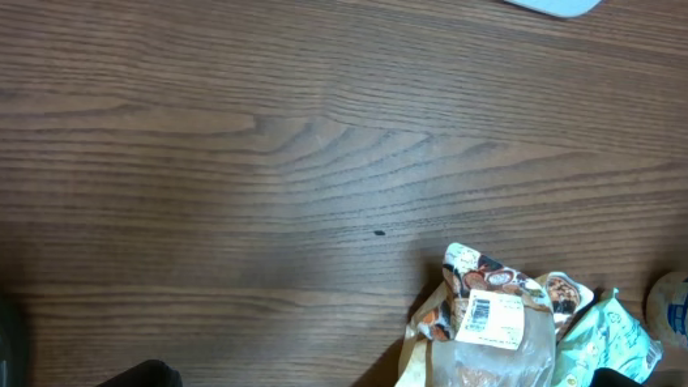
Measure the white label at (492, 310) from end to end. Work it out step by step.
Actual size ≈ 3.8 cm
Opposite edges: (487, 345), (496, 292)
Size in the image = sqrt((496 - 487)^2 + (345 - 292)^2) = 54 px
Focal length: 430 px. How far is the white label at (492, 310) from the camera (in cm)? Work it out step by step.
Depth = focal length * actual size / size in the image = 430 * 3.8 / 54 = 30.3 cm
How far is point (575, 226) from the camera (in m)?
0.362
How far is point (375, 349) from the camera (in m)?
0.330
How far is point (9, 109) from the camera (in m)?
0.268
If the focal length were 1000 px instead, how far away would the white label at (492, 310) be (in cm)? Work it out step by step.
Depth = focal length * actual size / size in the image = 1000 * 3.8 / 54 = 70.4 cm
